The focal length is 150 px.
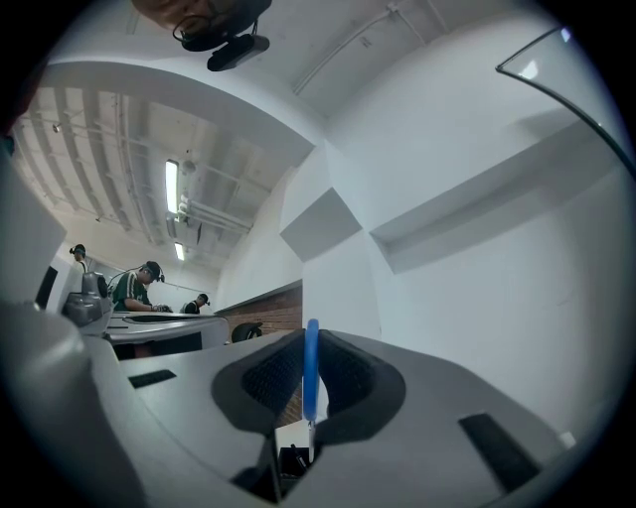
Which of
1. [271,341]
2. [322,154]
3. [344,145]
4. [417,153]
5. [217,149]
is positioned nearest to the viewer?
[271,341]

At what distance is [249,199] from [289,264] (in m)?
1.871

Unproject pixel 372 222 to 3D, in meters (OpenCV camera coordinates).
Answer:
(0.217, -0.129, 0.568)

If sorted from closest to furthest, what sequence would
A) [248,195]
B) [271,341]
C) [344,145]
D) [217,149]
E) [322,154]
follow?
[271,341]
[322,154]
[344,145]
[217,149]
[248,195]

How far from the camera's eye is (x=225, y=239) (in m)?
3.300

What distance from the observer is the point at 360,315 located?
461 mm

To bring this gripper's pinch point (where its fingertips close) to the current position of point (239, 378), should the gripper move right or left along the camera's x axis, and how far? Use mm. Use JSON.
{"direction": "left", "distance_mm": 24}

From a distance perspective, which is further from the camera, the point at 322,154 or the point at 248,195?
the point at 248,195

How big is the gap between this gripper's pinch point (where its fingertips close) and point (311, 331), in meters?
0.007

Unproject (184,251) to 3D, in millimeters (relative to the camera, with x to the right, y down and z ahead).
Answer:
(-3760, -106, 3414)

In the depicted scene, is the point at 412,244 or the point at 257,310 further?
the point at 257,310

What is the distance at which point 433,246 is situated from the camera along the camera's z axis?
49.1 centimetres

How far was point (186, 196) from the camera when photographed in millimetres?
1797

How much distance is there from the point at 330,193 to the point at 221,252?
4.293 meters

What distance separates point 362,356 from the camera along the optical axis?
67 millimetres

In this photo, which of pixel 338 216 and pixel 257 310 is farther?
pixel 257 310

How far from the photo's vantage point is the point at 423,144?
451 mm

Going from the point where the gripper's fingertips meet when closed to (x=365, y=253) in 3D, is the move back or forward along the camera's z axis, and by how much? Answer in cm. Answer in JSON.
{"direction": "forward", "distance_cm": 41.6}

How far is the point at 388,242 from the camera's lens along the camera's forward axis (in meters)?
0.635

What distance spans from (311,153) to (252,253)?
1514 mm

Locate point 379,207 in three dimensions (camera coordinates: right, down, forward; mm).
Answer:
(246, -190, 560)

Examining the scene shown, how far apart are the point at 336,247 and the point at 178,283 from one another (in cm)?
572.3

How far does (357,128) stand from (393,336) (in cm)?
122.9

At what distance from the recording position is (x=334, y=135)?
1.077 meters

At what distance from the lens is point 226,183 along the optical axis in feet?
6.826

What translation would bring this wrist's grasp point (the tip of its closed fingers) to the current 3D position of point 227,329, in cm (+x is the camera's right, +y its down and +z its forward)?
(-7.2, 1.2, 0.5)
